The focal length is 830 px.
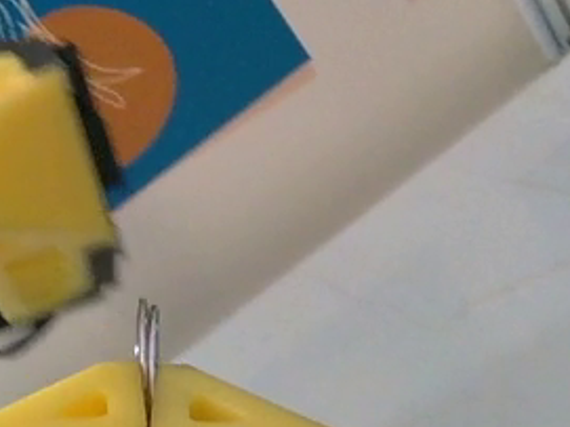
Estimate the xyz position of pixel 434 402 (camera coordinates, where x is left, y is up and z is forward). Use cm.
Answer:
(-9.7, -12.5, 59.9)

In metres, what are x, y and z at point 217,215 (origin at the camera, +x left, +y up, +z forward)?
(0.067, -0.001, 0.823)

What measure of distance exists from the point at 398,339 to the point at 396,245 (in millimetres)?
110

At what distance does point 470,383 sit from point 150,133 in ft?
1.17

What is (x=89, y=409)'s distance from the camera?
0.264ft

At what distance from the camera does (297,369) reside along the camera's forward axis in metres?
0.69

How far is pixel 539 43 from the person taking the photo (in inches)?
34.88

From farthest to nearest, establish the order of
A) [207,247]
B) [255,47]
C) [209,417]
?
[207,247]
[255,47]
[209,417]

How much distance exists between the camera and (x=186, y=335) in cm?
85.5

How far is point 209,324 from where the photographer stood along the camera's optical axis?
2.824 feet

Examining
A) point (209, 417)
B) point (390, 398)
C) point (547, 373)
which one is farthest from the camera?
point (390, 398)

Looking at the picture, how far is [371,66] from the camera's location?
829mm

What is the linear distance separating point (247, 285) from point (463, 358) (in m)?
0.29

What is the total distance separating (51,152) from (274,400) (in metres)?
0.57

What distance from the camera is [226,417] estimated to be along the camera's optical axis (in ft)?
0.27

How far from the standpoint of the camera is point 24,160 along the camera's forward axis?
131 millimetres

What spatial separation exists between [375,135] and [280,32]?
0.15m

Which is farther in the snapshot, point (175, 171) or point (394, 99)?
point (394, 99)

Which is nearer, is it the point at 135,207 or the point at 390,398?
the point at 390,398

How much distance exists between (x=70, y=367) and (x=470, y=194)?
1.357 feet

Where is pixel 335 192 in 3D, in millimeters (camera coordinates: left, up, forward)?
(-49, 23, 862)

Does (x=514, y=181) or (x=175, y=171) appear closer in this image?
(x=514, y=181)

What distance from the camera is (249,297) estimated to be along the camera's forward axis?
86.7 centimetres
